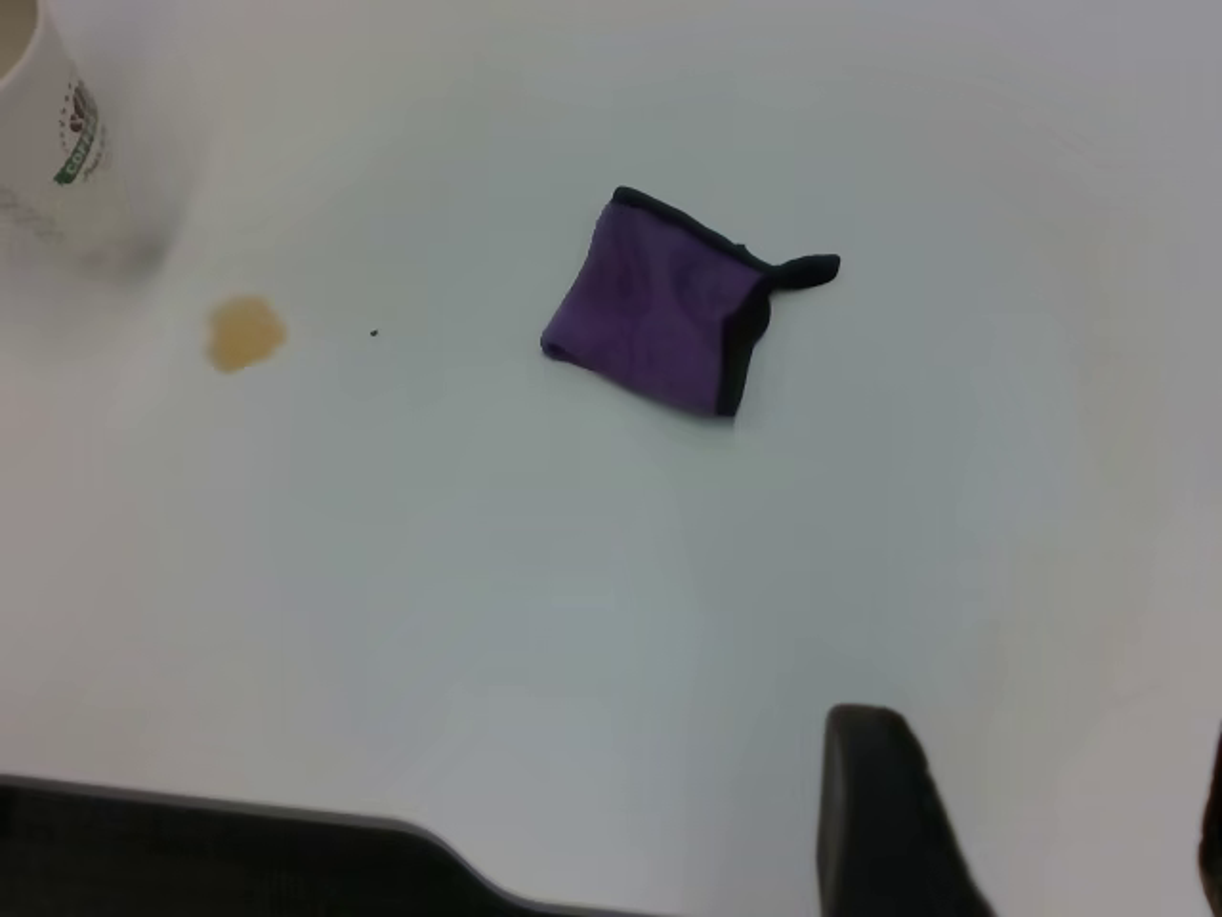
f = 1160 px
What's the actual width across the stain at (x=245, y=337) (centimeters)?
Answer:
Probably around 4 cm.
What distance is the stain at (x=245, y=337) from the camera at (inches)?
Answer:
The camera is 23 in from the stain at (x=245, y=337).
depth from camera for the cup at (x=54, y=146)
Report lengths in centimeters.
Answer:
Approximately 52 cm.
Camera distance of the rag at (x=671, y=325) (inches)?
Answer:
Roughly 23 in from the viewpoint.
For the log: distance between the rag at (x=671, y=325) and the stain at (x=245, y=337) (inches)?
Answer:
About 9 in, straight-line.
